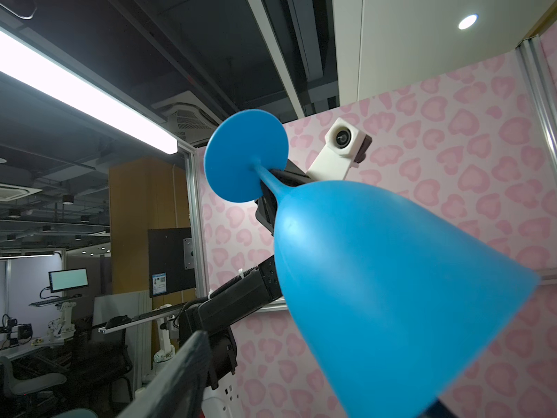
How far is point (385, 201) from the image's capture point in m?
0.092

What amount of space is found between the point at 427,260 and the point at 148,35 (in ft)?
7.630

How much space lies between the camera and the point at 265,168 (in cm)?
19.8

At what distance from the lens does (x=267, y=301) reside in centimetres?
36.2

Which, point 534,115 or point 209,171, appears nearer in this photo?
point 209,171

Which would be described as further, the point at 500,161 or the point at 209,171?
the point at 500,161

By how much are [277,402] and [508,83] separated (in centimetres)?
107.6

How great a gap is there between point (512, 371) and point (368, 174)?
1.894ft

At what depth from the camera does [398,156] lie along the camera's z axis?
68.7 centimetres

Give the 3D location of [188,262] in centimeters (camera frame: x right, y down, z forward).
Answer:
(-35.8, 19.9, 94.3)

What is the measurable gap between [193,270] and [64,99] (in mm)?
654

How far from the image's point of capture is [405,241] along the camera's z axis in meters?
0.073

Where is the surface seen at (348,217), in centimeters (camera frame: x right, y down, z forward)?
(2.7, 0.3, 9.0)

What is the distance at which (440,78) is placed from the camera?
0.675 m

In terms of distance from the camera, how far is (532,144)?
23.19 inches

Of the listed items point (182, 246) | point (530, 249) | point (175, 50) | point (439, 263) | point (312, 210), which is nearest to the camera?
point (439, 263)

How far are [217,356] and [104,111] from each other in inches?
21.48

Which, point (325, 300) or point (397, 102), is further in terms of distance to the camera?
point (397, 102)

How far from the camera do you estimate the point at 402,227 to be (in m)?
0.078

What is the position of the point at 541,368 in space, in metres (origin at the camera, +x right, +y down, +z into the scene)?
(0.629, 0.355, 0.539)

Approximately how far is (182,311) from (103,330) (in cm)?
56.1

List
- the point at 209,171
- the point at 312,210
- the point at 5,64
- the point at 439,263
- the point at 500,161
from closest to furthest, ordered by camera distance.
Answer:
the point at 439,263 < the point at 312,210 < the point at 209,171 < the point at 5,64 < the point at 500,161

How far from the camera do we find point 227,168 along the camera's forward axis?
0.589 feet
